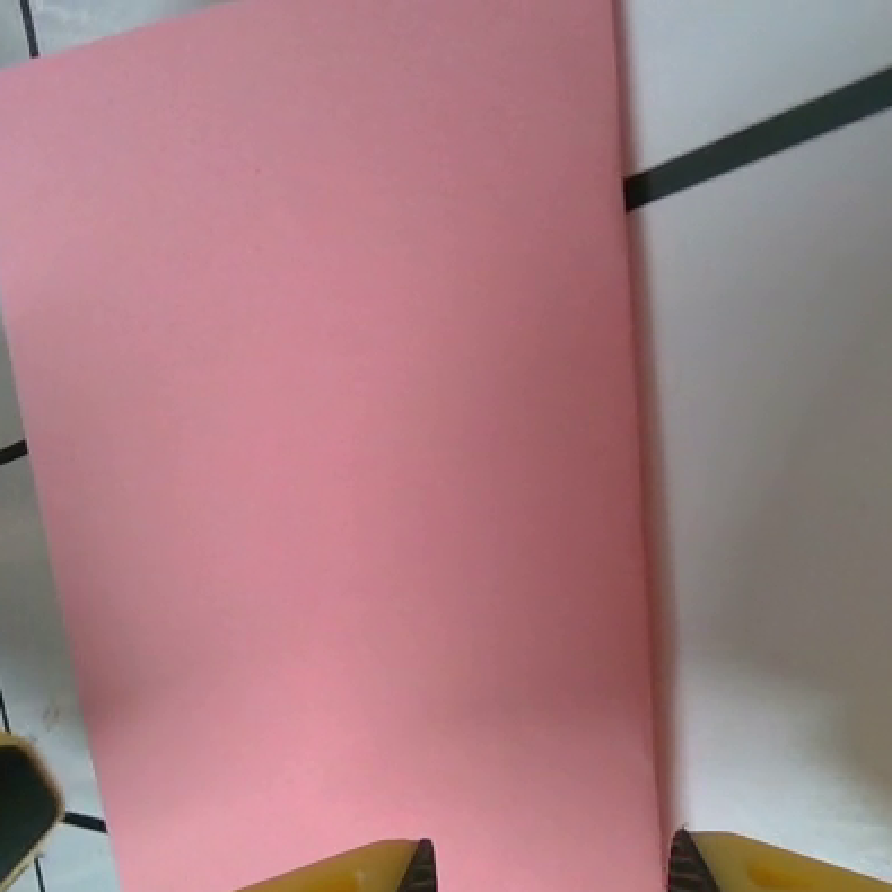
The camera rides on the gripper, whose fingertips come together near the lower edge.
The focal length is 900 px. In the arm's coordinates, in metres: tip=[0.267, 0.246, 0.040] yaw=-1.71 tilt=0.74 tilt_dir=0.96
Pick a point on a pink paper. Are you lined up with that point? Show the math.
Pink paper: pixel (305, 235)
Spot straight below the gripper: (698, 787)
Offset right in the picture ≈ -0.067 m
Offset up in the picture ≈ 0.077 m
Picture right, in the arm's axes = (cos(yaw), sin(yaw)) = (cos(-1.71), sin(-1.71)) = (-0.139, -0.990)
Picture up, in the arm's axes = (-sin(yaw), cos(yaw)) = (0.990, -0.139)
Move = offset right * picture right + offset up * picture up = -0.067 * (-0.139, -0.990) + 0.077 * (0.990, -0.139) = (0.086, 0.056) m
Target = tip + move = (0.267, 0.246) + (0.086, 0.056) = (0.353, 0.302) m
Length of the move = sqrt(0.086^2 + 0.056^2) = 0.103 m
Lined up (within 0.02 m)? 0.103 >= 0.02, so no
